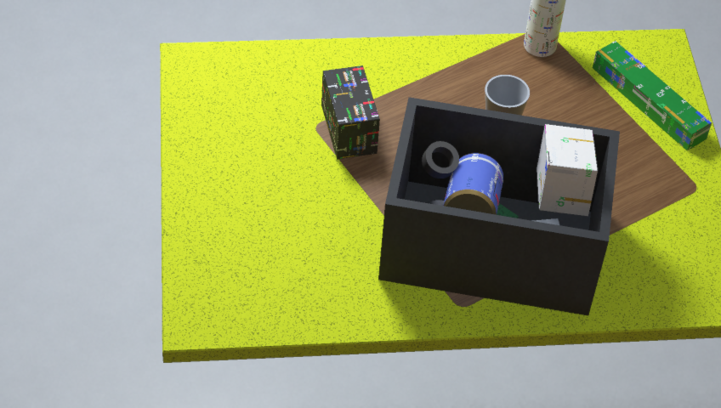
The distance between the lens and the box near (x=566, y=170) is 2.1 meters.
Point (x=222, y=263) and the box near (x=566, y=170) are 0.5 meters apart.
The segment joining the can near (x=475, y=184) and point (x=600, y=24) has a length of 1.7 meters.
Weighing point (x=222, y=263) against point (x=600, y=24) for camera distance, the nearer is point (x=222, y=263).
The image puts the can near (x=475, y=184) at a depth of 2.2 meters.
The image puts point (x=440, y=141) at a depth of 2.2 meters.
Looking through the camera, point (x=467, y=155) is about 2.2 meters away.
